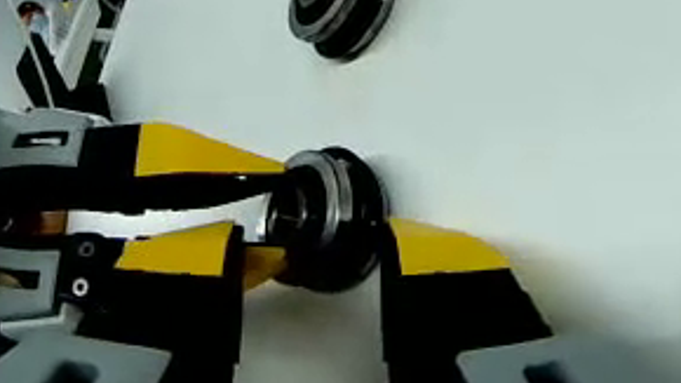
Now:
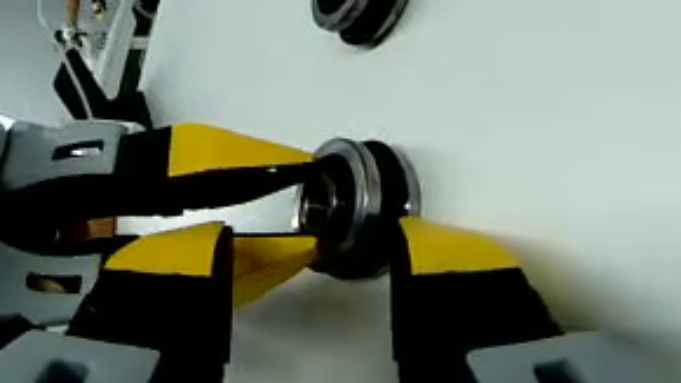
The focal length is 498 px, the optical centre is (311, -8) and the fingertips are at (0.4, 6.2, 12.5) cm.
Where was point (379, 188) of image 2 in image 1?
[351, 203]
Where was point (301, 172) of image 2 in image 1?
[271, 182]
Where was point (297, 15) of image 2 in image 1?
[272, 22]
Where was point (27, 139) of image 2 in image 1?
out of view
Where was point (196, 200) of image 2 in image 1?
[160, 201]
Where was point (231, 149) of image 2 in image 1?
[201, 152]
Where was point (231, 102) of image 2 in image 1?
[194, 103]
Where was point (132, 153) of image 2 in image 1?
[97, 148]
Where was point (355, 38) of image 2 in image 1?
[331, 51]
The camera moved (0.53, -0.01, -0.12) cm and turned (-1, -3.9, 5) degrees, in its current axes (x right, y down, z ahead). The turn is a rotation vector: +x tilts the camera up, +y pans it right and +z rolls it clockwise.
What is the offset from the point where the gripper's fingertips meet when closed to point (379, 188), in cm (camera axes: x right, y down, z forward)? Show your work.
Same point in image 1: (351, 203)
Lens distortion: large, but it mostly cancels out here
Corrected for the turn = (351, 203) rotated by (1, 3.9, -5) degrees = (403, 189)
Disparity in x = 403 - 379 = 24 px
Pixels from centre = 403 - 311 = 92 px
Depth = (focal length * move right - pixels from centre * move ahead) / disparity = (498 * 0.53 - 92 * (-0.12)) / 24 = (263.94 - (-11.04)) / 24 = 274.98 / 24 = 11.5 cm
Right of the camera ≈ 1.7 cm
Down from the camera ≈ 4.8 cm
From the fingertips = (right, down, depth) - fingertips = (1.7, 4.8, 11.5) - (0.4, 6.2, 12.5) = (1.3, -1.4, -1.0) cm
If I closed now, would that point be between the fingertips? maybe
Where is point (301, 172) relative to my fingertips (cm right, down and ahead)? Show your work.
Same point in image 1: (271, 182)
Lens distortion: small
Corrected for the turn = (271, 182) rotated by (1, 3.9, -5) degrees = (321, 173)
Disparity in x = 321 - 301 = 20 px
Pixels from centre = 321 - 311 = 10 px
Depth = (focal length * move right - pixels from centre * move ahead) / disparity = (498 * 0.53 - 10 * (-0.12)) / 20 = (263.94 - (-1.2)) / 20 = 265.14 / 20 = 13.3 cm
Right of the camera ≈ -0.3 cm
Down from the camera ≈ 5.0 cm
From the fingertips = (right, down, depth) - fingertips = (-0.3, 5.0, 13.3) - (0.4, 6.2, 12.5) = (-0.7, -1.2, 0.8) cm
If I closed now, would that point be between the fingertips? maybe
